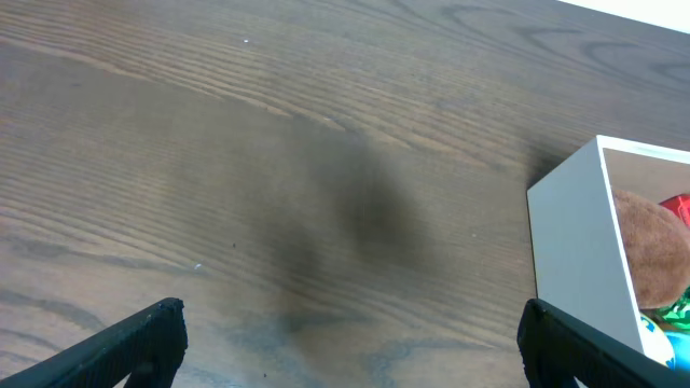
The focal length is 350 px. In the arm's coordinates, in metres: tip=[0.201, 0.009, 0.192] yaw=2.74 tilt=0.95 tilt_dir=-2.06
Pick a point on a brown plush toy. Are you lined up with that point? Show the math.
Brown plush toy: at (654, 233)
Where the gripper would land if it went straight down: (312, 357)
Error right in the picture ≈ 0.257 m
Error up in the picture ≈ 0.086 m
Picture right, in the arm's axes = (cos(yaw), sin(yaw)) = (cos(2.74), sin(2.74)) = (-0.920, 0.391)
Picture up, in the arm's axes = (-sin(yaw), cos(yaw)) = (-0.391, -0.920)
Move = error right * picture right + error up * picture up = 0.257 * (-0.920, 0.391) + 0.086 * (-0.391, -0.920) = (-0.270, 0.021) m
Target = tip + move = (0.201, 0.009) + (-0.270, 0.021) = (-0.069, 0.030) m
Length of the move = sqrt((-0.270)^2 + 0.021^2) = 0.271 m
Lined up (within 0.02 m)? 0.271 >= 0.02, so no
